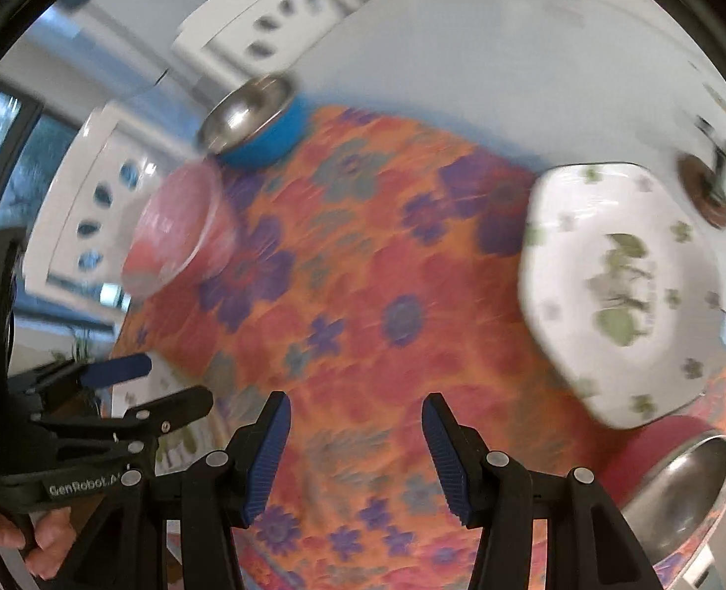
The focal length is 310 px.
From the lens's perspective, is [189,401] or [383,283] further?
[383,283]

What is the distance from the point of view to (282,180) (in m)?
0.28

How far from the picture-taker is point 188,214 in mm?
291

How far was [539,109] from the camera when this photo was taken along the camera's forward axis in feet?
0.75

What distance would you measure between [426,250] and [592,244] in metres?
0.13

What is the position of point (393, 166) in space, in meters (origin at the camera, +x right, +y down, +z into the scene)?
(0.027, -0.110, 0.245)

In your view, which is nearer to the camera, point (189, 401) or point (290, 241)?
point (189, 401)

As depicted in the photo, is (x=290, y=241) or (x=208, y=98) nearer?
(x=290, y=241)

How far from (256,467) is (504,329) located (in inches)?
6.84

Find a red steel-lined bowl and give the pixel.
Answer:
(677, 482)

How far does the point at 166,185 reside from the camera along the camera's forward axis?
0.26m

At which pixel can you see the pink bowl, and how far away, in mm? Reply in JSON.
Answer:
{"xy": [181, 229], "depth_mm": 294}

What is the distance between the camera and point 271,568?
186mm

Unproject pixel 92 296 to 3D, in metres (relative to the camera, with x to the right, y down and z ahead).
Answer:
(-0.504, -0.012, 0.407)

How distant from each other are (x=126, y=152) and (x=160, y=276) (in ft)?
1.08

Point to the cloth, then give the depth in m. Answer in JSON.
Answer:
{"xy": [350, 318], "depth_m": 0.224}

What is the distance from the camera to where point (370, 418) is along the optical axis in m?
0.20

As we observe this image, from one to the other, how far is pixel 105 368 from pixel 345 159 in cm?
25.8

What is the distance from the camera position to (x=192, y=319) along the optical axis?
0.27 meters

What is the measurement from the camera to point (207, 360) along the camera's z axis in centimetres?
25.5
